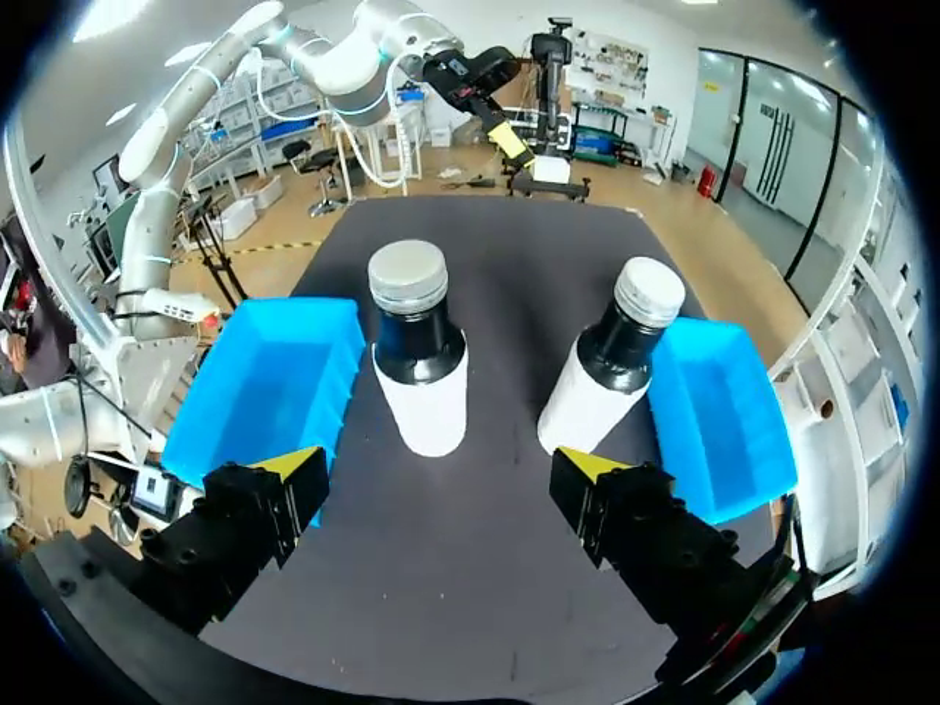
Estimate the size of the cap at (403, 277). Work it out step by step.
Actual size: about 3.7 cm
Opposite edges: (369, 284), (445, 269)
Size in the image = sqrt((445 - 369)^2 + (284 - 269)^2) = 77 px
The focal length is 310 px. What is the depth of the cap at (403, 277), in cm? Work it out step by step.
Depth = focal length * actual size / size in the image = 310 * 3.7 / 77 = 14.9 cm
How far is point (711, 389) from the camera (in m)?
0.300
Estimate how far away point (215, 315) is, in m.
0.451
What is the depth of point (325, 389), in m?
0.251
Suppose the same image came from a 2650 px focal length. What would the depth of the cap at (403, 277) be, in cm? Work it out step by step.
Depth = focal length * actual size / size in the image = 2650 * 3.7 / 77 = 127.3 cm
